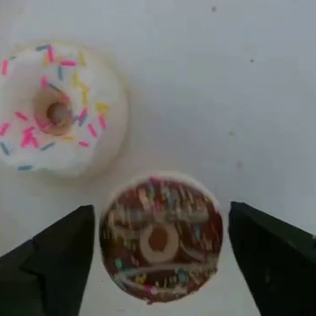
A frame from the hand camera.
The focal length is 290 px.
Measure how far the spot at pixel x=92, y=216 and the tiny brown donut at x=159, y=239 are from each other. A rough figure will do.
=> 25 millimetres.
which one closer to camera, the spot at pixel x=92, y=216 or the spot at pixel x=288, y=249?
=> The spot at pixel x=288, y=249.
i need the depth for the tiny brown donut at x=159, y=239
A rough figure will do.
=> 92 millimetres.
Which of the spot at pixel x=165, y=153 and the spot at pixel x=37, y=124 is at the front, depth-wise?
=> The spot at pixel x=37, y=124.
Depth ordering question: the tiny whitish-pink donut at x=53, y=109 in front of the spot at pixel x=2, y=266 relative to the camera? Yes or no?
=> No.
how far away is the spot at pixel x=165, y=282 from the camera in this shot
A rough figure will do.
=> 95 millimetres.
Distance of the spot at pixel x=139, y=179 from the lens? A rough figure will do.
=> 110 millimetres.
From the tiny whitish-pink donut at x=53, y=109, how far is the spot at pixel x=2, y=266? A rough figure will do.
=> 51 millimetres.
